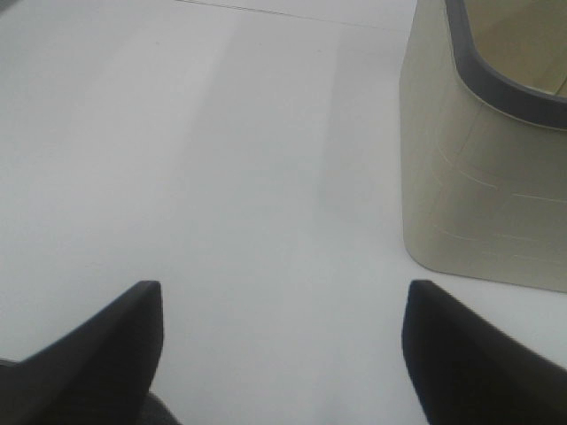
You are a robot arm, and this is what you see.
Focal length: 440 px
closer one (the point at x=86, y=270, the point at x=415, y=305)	The point at x=415, y=305.
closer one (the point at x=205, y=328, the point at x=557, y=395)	The point at x=557, y=395.
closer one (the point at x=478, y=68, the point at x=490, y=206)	The point at x=478, y=68.
